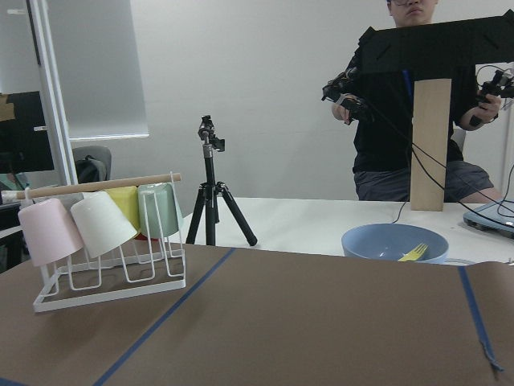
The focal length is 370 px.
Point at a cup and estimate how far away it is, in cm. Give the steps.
Pixel: (50, 232)
Edge pixels: (40, 201), (59, 259)
Size in pixels = sqrt((59 - 40)**2 + (259 - 201)**2) = 61 px
Physical size ~ 8.6 cm
Depth = focal length * physical size / size in pixels = 370 * 8.6 / 61 = 52.2 cm
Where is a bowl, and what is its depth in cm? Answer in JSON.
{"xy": [381, 241], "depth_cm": 79.7}
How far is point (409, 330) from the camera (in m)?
0.457
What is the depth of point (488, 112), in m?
1.279
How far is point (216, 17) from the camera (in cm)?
246.5
